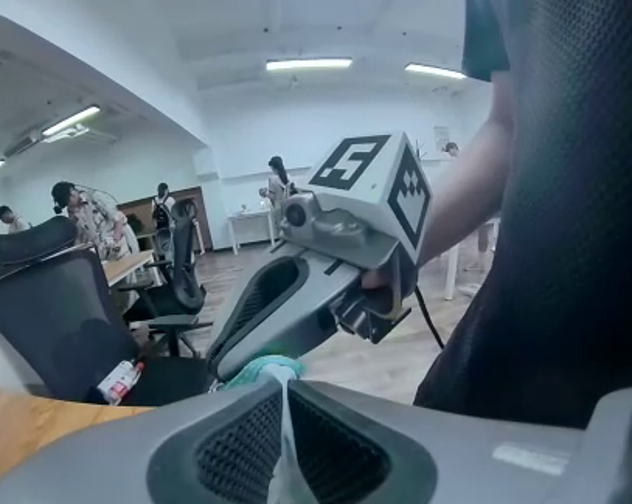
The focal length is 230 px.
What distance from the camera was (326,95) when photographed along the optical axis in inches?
146.92

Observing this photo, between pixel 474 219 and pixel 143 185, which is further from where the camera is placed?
pixel 143 185

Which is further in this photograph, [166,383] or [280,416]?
[166,383]

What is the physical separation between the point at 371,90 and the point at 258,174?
256.4 centimetres

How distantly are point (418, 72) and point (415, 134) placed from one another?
3.718 ft

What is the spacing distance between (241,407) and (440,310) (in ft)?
7.190

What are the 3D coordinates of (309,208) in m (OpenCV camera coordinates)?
(-0.004, -0.031, 0.164)

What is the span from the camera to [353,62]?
3.214m

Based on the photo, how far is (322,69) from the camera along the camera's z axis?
3.281m

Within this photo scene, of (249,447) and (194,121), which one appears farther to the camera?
(194,121)

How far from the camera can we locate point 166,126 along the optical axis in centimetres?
236.3

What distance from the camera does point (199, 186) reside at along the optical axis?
3.807 meters

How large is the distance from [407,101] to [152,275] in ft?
16.122

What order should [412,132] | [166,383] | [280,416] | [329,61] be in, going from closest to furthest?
[280,416], [166,383], [329,61], [412,132]

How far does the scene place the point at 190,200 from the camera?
1.448m

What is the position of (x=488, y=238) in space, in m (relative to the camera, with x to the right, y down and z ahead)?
(2.078, -0.187, 2.550)

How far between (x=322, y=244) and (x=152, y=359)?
112.2 cm

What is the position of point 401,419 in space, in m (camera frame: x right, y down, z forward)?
(0.029, 0.053, 0.064)

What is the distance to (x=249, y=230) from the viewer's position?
13.475 feet

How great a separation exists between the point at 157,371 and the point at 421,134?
201.48 inches

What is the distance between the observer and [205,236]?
4.061 meters

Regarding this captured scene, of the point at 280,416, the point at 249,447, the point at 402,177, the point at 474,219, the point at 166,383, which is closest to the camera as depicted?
the point at 249,447

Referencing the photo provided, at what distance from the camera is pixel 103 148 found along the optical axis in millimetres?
3177
